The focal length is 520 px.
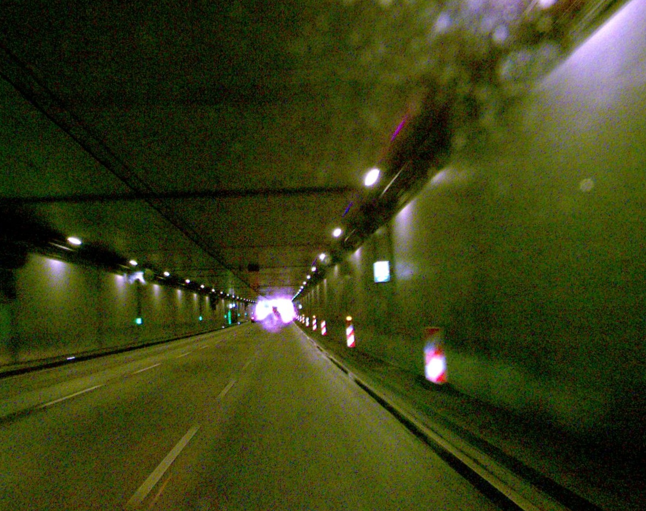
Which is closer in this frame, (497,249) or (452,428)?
(452,428)

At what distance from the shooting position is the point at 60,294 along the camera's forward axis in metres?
20.9

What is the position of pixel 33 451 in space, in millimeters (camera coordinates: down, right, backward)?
(2280, -3447, -5682)

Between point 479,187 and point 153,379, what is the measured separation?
9.30 metres

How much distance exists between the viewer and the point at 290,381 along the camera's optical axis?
12768 mm

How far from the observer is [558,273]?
629 cm

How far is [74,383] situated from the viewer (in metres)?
12.3

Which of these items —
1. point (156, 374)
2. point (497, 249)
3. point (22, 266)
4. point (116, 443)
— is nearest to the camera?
point (116, 443)

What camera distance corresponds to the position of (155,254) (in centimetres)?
2751

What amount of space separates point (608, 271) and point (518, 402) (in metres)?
2.55

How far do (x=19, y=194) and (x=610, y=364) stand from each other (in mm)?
14318

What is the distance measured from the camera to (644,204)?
16.1 feet

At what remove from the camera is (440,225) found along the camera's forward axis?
35.1 ft

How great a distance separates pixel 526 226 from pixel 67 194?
12.3 metres

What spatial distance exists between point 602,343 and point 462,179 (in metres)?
4.63

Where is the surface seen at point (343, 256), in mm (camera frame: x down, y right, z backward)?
(137, 899, -27280)

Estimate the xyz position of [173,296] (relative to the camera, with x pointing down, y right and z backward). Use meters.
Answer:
(3.48, -12.83, -43.12)

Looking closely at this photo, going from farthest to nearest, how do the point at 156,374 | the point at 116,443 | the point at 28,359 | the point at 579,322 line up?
the point at 28,359 > the point at 156,374 > the point at 116,443 > the point at 579,322

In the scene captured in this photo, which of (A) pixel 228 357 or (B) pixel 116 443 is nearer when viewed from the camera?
(B) pixel 116 443

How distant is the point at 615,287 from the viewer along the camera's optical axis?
17.3 feet

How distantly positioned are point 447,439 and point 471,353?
9.22 ft

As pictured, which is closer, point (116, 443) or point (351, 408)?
point (116, 443)

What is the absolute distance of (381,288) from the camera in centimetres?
1705
